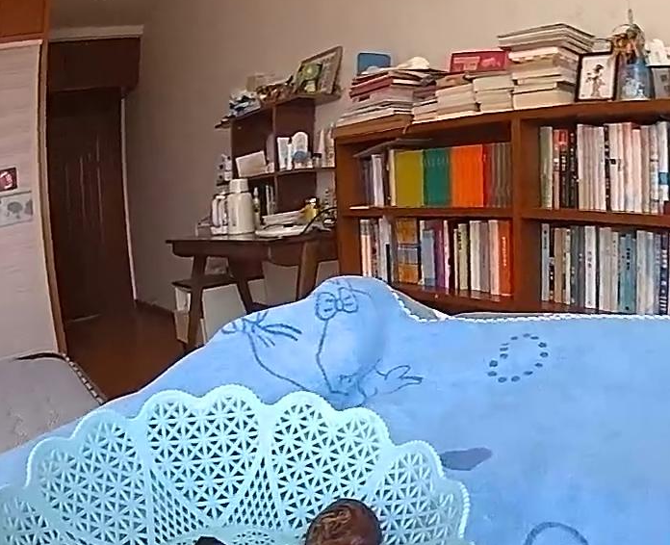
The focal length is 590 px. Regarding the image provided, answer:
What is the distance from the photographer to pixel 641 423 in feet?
1.19

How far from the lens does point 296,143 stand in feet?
8.41

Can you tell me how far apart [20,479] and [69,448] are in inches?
1.62

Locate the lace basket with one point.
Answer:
(91, 480)

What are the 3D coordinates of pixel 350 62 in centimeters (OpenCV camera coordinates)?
(3.3, -88.9, 240.5)

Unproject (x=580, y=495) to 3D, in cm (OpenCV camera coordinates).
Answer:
(13.4, 12.2, 28.9)

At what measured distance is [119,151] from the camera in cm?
564.2

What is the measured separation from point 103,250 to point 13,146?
7.623 feet

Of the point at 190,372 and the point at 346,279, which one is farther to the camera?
the point at 346,279

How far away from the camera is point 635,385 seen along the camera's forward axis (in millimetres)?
415

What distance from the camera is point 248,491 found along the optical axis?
0.31m

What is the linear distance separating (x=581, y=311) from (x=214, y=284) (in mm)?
2203

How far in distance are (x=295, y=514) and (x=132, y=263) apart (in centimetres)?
570.4

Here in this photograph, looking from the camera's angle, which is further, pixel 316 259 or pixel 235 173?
pixel 235 173

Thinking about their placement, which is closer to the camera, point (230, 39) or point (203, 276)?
point (203, 276)

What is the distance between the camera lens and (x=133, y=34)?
4.99 m

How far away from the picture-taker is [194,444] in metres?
0.32

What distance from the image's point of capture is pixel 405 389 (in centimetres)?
46.4
